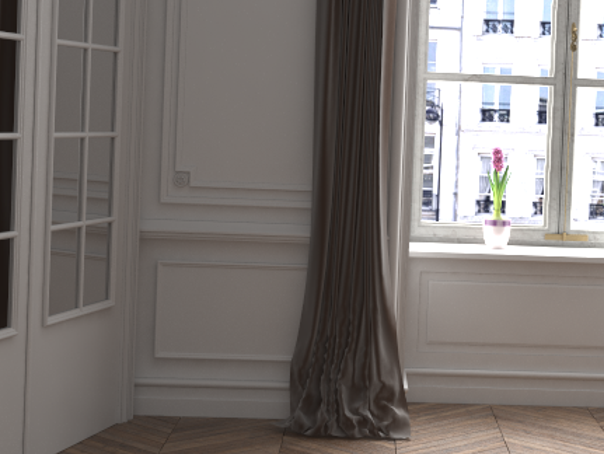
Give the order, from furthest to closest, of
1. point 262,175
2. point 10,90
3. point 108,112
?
point 262,175
point 108,112
point 10,90

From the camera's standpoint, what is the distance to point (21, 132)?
432 centimetres

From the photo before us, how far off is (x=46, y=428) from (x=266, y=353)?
102cm

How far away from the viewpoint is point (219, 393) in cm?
530

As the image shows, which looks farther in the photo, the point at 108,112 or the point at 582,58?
the point at 582,58

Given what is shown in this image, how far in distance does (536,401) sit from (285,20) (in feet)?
6.73

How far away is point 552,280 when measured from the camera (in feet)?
18.3

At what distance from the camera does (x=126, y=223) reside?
5109 millimetres

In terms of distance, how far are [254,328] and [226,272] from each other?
0.26 m

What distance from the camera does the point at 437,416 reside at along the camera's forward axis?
5371 mm

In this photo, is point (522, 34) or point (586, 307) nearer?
point (586, 307)

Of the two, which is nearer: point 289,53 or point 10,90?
point 10,90

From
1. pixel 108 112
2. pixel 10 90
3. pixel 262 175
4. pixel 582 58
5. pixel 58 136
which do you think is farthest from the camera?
pixel 582 58

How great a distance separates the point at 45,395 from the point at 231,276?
3.21 feet

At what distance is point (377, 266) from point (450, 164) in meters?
3.68

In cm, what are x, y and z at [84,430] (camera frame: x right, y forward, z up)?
(-82, 493, -78)

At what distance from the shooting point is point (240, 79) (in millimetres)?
5207

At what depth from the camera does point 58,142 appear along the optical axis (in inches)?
180

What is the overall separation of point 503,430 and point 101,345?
167cm

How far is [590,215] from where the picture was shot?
342 inches

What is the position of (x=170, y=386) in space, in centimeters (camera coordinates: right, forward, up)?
(-54, 531, -66)

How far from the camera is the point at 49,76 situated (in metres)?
4.48

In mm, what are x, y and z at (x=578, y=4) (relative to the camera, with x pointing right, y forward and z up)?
(1309, 5747, 1055)
